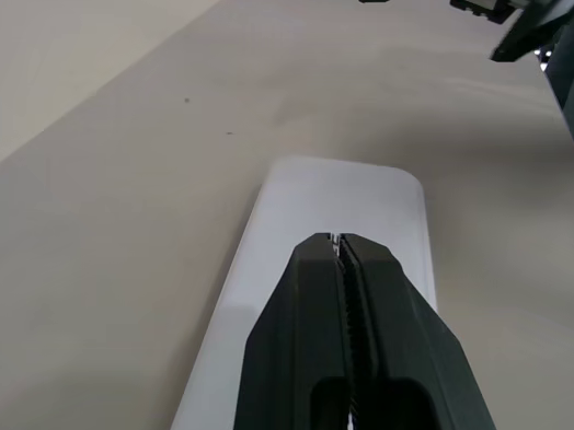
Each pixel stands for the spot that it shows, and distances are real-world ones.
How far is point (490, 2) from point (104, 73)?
30.7 centimetres

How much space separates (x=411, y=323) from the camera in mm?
65

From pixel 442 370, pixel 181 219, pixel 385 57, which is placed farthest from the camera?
pixel 385 57

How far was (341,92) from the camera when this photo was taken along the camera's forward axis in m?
0.357

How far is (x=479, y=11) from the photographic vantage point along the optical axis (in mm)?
246

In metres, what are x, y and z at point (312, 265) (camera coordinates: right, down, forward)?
(0.005, 0.009, 0.076)

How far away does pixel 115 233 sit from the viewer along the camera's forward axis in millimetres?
224

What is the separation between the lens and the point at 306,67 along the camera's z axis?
392 mm

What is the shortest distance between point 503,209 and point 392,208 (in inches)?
2.95

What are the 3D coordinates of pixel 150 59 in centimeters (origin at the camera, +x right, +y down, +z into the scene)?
(-12.6, -14.4, 40.3)

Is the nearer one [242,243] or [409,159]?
[242,243]

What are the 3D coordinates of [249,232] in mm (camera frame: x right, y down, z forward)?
(-18, 8, 208)

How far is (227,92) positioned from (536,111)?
25.2 cm

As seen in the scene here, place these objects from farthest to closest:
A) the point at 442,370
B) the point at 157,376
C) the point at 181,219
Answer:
1. the point at 181,219
2. the point at 157,376
3. the point at 442,370

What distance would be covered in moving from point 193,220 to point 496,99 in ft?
0.914

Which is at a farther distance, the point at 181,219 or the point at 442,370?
the point at 181,219

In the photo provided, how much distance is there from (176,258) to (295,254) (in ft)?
0.458

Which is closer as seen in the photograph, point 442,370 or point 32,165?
point 442,370

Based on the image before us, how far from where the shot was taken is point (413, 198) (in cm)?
23.5

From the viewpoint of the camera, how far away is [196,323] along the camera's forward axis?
0.181 metres

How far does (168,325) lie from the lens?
18.0 centimetres

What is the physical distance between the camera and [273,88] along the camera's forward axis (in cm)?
36.1

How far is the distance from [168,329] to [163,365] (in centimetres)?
1.7
